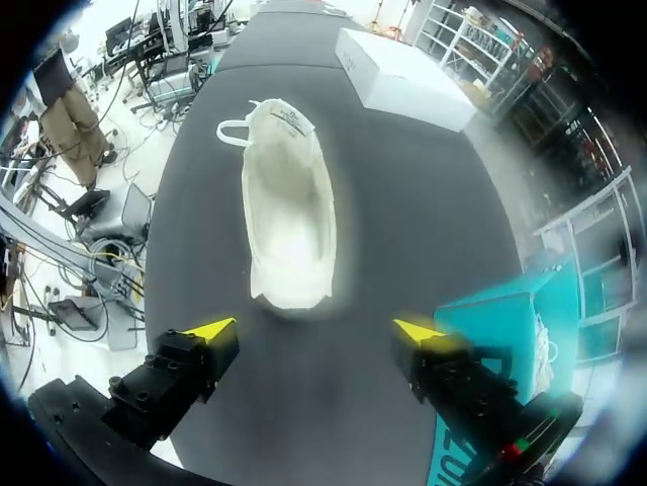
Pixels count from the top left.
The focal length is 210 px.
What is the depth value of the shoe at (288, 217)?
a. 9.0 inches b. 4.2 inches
a
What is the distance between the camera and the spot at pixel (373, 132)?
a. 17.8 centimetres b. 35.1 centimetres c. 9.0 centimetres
b
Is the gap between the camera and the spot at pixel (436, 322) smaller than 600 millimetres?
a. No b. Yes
b
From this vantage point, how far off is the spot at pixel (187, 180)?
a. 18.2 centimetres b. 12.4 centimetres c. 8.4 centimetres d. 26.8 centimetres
d
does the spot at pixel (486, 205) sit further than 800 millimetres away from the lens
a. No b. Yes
a
